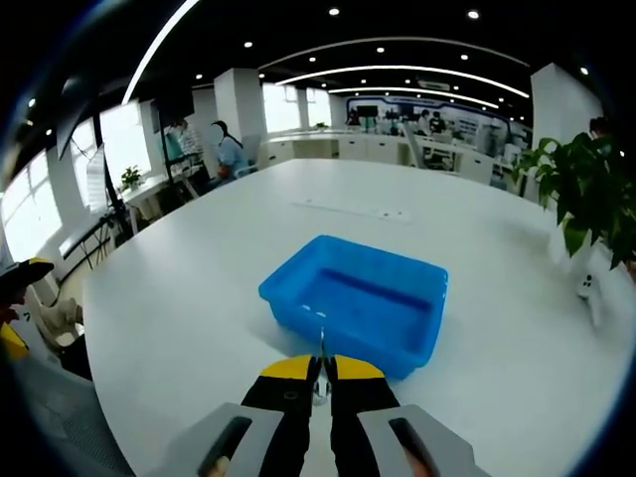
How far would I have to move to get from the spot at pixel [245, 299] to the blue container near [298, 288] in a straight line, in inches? 3 inches
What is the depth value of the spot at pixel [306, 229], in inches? 16 inches
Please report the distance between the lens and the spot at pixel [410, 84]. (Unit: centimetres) 372 centimetres
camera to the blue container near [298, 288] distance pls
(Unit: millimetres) 255 millimetres
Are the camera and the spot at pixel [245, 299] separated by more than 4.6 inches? Yes
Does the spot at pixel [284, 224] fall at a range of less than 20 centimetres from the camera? No
